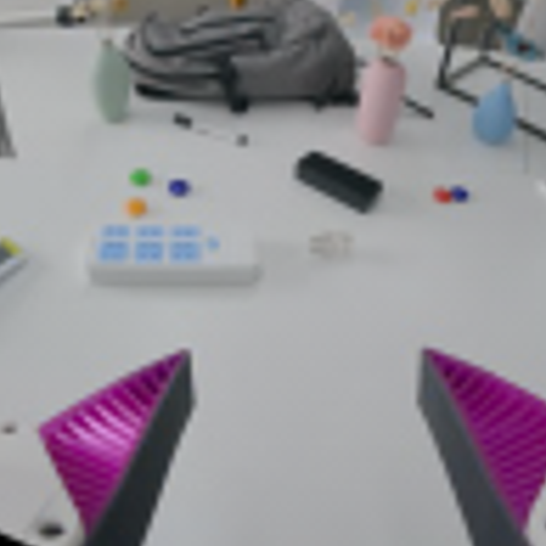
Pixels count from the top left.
The front-to-back separation from the spot at (481, 346) back to the spot at (25, 53) is 19in.
The front-to-back separation from the spot at (520, 126) back to the spot at (143, 2) is 65in.
The front-to-back separation from the spot at (160, 256) back to the spot at (273, 36) is 11in.
The picture puts the spot at (323, 419) at a depth of 19in.
The distance separating the spot at (520, 126) and the spot at (273, 36) is roughly 23in.
The distance of the spot at (323, 419) from the spot at (143, 2) is about 114in.
